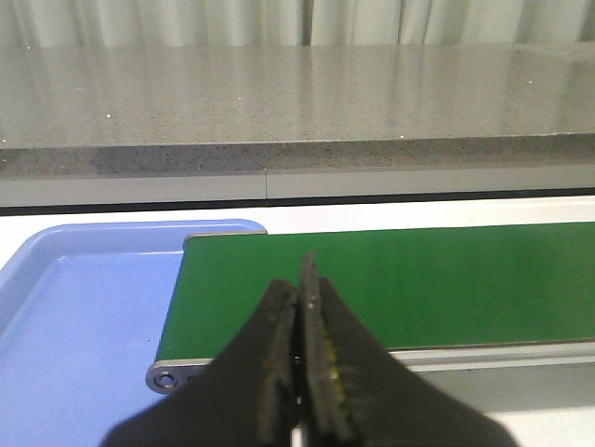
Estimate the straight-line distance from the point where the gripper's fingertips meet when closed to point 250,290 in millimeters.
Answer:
250

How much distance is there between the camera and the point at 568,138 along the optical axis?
584mm

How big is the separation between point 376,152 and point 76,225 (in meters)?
0.358

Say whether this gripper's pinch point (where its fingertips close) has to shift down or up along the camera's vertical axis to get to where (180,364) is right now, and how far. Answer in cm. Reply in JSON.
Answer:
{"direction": "down", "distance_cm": 7.1}

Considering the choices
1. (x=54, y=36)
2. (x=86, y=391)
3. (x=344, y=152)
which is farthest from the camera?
(x=54, y=36)

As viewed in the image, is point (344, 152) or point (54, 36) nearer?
point (344, 152)

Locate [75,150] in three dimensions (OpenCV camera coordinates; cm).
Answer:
(-25.9, -6.4, 53.9)

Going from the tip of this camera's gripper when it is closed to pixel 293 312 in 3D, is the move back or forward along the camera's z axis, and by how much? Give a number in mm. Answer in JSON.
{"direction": "back", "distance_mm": 21}

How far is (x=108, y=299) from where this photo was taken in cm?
44.2

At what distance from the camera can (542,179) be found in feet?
2.025

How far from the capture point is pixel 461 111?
0.656 meters

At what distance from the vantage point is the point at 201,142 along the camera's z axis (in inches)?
21.65

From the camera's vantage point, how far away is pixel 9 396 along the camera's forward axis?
348 mm

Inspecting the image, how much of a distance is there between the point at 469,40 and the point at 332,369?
3.544 ft

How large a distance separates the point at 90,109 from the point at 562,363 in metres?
0.621

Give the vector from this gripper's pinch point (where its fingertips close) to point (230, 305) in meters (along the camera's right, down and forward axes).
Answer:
(-0.051, 0.043, 0.230)

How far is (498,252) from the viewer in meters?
0.397

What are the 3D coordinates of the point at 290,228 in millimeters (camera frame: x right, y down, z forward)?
(-9, 29, 555)

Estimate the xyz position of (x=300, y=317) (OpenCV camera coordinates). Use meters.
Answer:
(0.001, 0.025, 0.104)

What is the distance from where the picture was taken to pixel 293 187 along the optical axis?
59.4 cm

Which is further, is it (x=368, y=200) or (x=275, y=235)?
(x=368, y=200)

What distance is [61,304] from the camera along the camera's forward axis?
0.435 metres

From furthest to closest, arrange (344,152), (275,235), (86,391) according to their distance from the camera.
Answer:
(344,152) > (275,235) > (86,391)

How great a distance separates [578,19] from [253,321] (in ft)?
3.803

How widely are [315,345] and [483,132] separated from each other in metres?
0.571

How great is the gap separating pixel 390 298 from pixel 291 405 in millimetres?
284

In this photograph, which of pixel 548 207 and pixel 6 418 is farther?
pixel 548 207
